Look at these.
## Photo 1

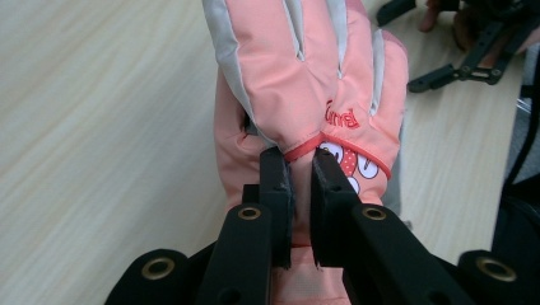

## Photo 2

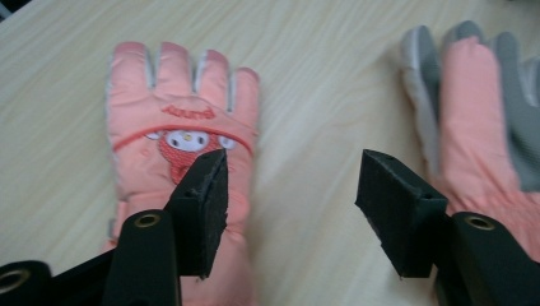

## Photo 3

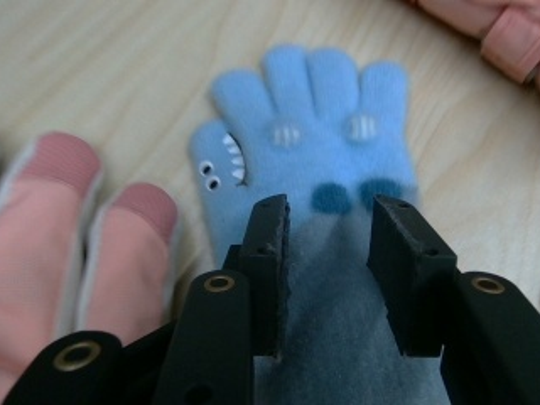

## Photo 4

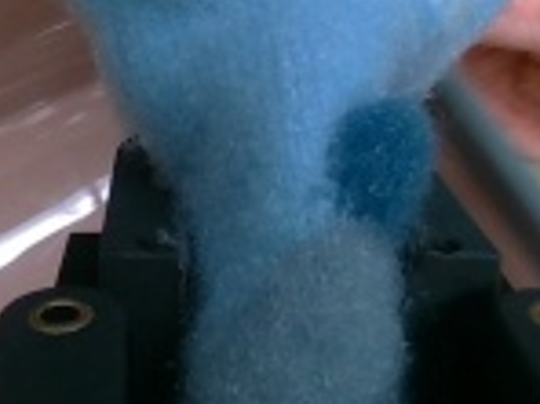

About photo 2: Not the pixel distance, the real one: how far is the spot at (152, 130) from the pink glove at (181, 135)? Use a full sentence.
The 3D distance between the spot at (152, 130) and the pink glove at (181, 135) comes to 18 mm.
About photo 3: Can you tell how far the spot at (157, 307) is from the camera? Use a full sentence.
The spot at (157, 307) has a depth from the camera of 100 mm.
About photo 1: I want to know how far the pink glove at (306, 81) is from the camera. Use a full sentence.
Relative to the camera, the pink glove at (306, 81) sits at a depth of 99 mm.
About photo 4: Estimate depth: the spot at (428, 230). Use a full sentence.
From the look of it, the spot at (428, 230) is 87 mm from the camera.
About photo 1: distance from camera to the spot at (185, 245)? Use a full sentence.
Relative to the camera, the spot at (185, 245) sits at a depth of 203 mm.
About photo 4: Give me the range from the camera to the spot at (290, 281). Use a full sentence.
The spot at (290, 281) is at a depth of 78 mm.
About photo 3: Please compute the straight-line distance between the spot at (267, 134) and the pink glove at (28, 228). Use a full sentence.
A straight line from the spot at (267, 134) to the pink glove at (28, 228) would be 73 mm long.
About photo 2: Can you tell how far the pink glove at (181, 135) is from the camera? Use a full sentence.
The picture puts the pink glove at (181, 135) at a depth of 182 mm.
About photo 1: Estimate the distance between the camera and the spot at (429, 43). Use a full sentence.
The camera's distance to the spot at (429, 43) comes out to 310 mm.
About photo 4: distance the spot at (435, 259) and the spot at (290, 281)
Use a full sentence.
The distance of the spot at (435, 259) from the spot at (290, 281) is about 16 mm.
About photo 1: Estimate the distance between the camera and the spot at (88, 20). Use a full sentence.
The distance between the lens and the spot at (88, 20) is 249 mm.
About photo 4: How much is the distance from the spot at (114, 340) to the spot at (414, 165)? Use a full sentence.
A straight line from the spot at (114, 340) to the spot at (414, 165) would be 36 mm long.
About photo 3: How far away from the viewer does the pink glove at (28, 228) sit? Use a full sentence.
The pink glove at (28, 228) lies at roughly 100 mm from the camera.
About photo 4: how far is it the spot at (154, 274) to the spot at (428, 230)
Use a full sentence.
Measured point to point, the spot at (154, 274) and the spot at (428, 230) are 30 mm apart.
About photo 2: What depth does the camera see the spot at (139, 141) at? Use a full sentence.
Measured from the camera, the spot at (139, 141) is 170 mm away.
